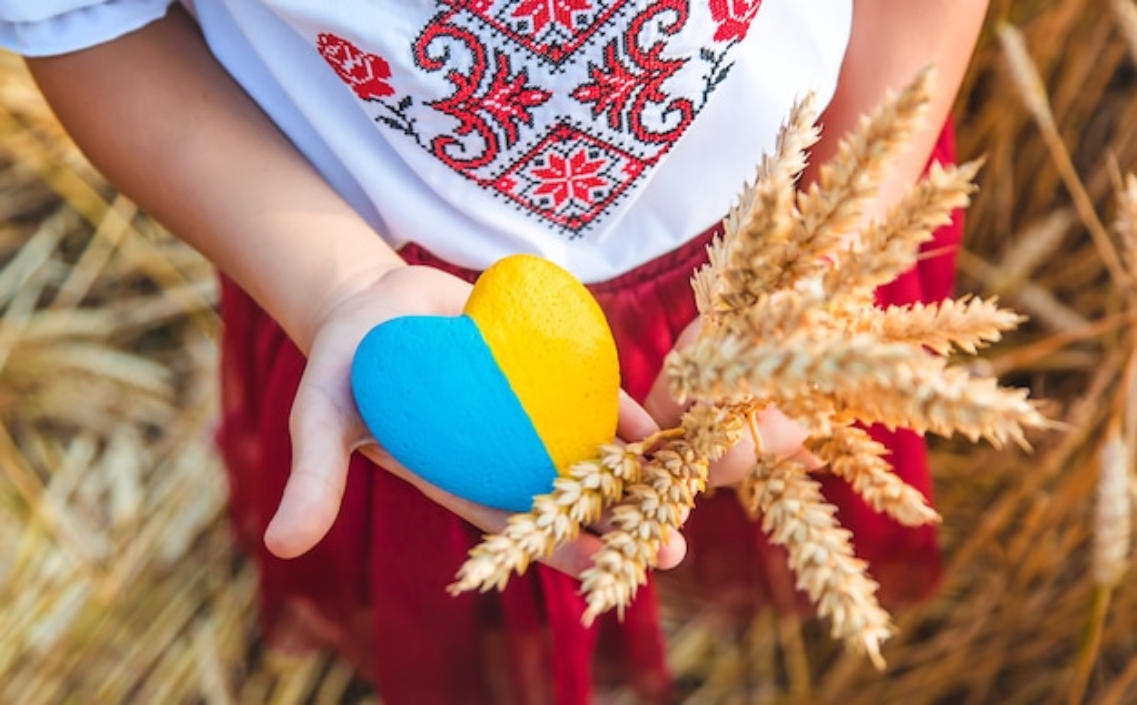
The camera is separated from the blue and yellow heart by five hundred twenty millimetres.
The distance from the blue and yellow heart at [494, 386] to the spot at pixel [662, 217] is one hundred seventeen millimetres.
Comparing the spot at pixel [978, 324] with the spot at pixel [244, 126], the object at greater depth is the spot at pixel [244, 126].
Going straight from the spot at pixel [456, 244] to the spot at pixel [244, 126] covers eighty-three millimetres.
The picture puts the spot at pixel [456, 244] at a depth of five hundred ninety-seven millimetres.
